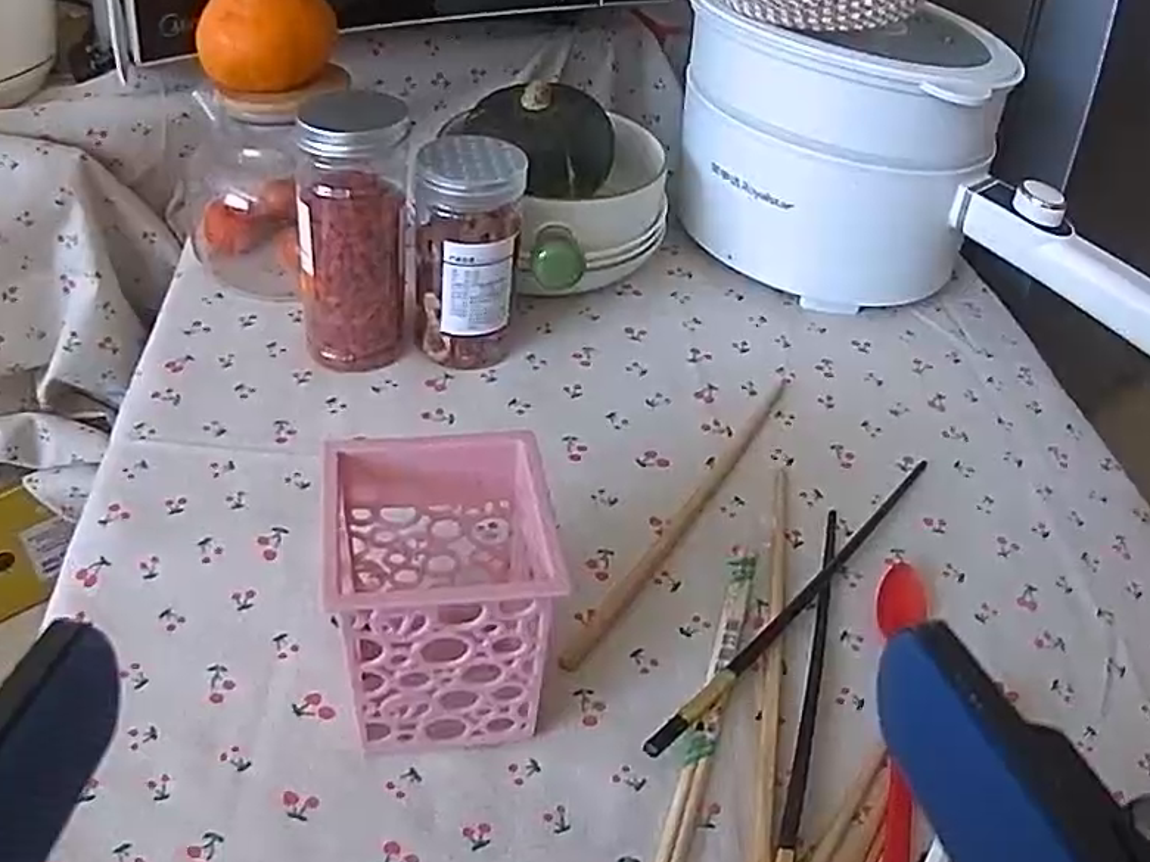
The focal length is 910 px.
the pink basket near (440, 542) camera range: 34.0 centimetres
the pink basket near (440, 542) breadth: 7.3 centimetres
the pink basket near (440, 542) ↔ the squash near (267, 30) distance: 30.5 centimetres
